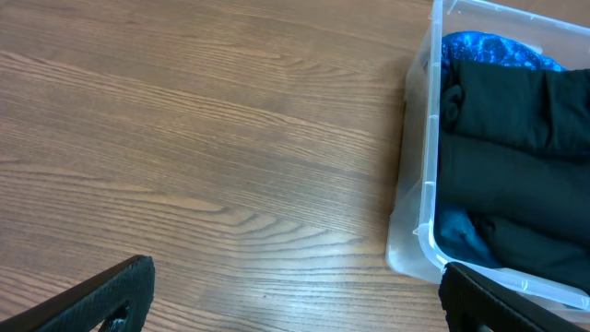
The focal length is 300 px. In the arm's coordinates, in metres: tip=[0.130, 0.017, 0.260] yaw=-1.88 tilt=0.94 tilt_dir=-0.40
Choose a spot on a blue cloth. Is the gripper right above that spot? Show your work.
Blue cloth: pixel (467, 45)
Going straight down, the gripper lands at: (263, 306)
Gap right in the image ≈ 0.243 m
Gap up in the image ≈ 0.304 m
Image right, in the arm's axes = (cos(yaw), sin(yaw)) = (cos(-1.88), sin(-1.88)) = (-0.304, -0.953)
Image up, in the arm's axes = (-sin(yaw), cos(yaw)) = (0.953, -0.304)
Move = gap right × image right + gap up × image up = 0.243 × (-0.304, -0.953) + 0.304 × (0.953, -0.304) = (0.216, -0.324) m
Goal = tip + move = (0.130, 0.017) + (0.216, -0.324) = (0.346, -0.307) m
Length of the move = √(0.216² + (-0.324)²) = 0.389 m
Lined up (within 0.02 m)? 0.389 ≥ 0.02, so no
